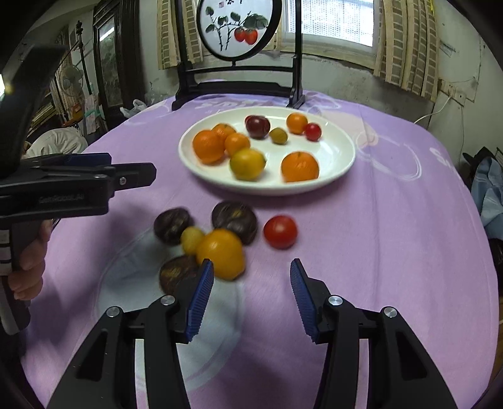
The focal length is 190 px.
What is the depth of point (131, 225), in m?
0.197
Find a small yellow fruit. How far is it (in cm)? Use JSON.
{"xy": [192, 235], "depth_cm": 16.3}
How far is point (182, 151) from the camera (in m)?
0.233
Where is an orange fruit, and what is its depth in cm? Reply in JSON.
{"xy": [299, 166], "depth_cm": 19.7}
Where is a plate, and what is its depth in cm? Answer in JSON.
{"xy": [334, 152], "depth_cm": 26.4}
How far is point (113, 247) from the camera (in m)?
0.177
